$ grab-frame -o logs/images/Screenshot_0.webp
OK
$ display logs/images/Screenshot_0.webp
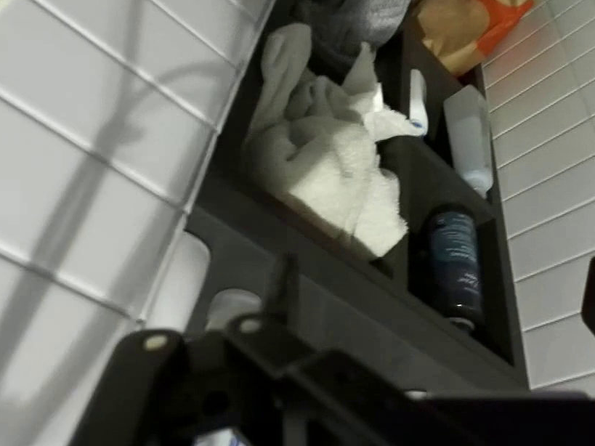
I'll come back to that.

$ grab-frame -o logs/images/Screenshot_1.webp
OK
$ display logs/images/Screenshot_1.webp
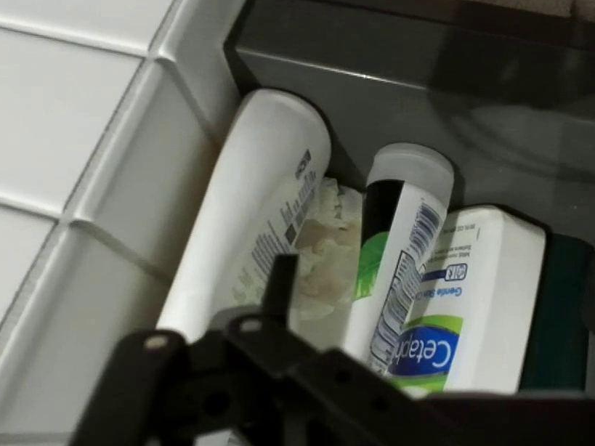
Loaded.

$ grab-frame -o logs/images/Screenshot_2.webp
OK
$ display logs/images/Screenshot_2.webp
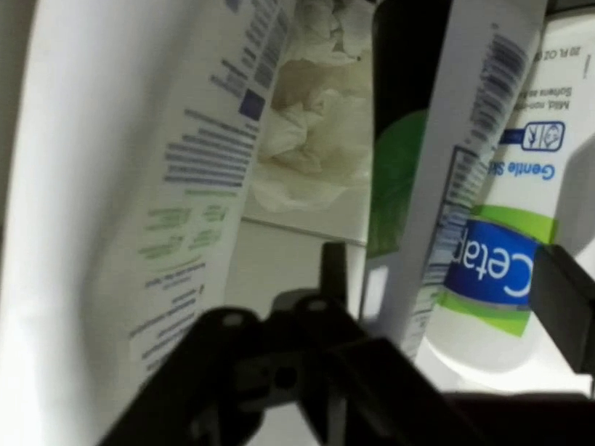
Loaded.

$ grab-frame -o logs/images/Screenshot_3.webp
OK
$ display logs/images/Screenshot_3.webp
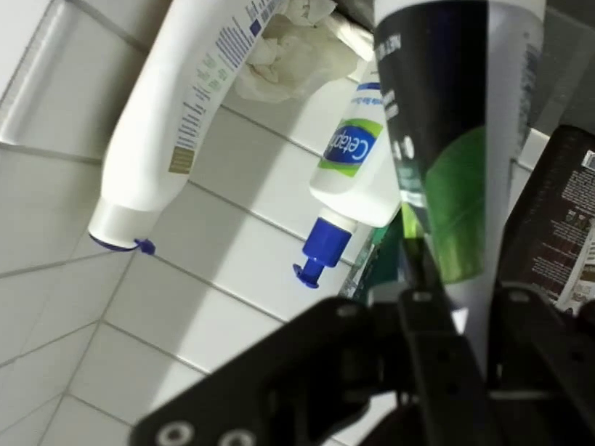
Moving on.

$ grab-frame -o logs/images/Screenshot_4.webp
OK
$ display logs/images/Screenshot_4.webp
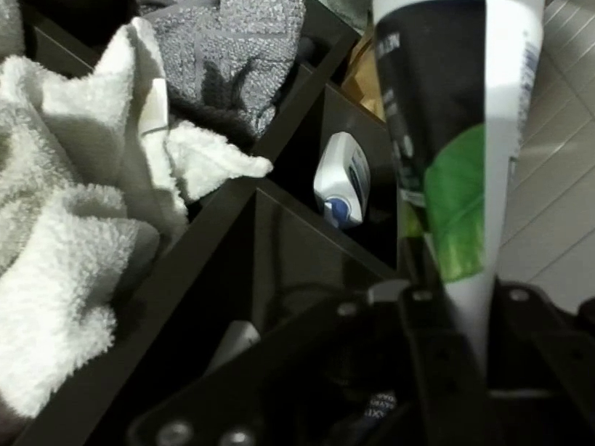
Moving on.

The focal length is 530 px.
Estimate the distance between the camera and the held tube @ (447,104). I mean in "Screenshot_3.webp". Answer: ~123 mm
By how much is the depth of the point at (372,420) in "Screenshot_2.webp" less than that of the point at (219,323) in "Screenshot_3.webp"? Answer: 403 mm
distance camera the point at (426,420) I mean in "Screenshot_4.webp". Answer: ~77 mm
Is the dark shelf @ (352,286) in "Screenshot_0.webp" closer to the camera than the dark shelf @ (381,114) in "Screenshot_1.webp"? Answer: No
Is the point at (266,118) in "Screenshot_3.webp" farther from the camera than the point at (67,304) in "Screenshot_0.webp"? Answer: Yes
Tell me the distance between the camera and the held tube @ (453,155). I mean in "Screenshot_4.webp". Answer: ~133 mm
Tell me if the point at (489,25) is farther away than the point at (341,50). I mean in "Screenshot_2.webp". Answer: No
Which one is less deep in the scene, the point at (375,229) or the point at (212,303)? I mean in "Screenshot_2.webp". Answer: The point at (375,229)
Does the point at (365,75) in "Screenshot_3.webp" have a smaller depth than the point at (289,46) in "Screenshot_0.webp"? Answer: Yes
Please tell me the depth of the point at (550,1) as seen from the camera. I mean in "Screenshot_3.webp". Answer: ~257 mm
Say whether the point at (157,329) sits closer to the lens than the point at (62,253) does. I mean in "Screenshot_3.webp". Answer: No
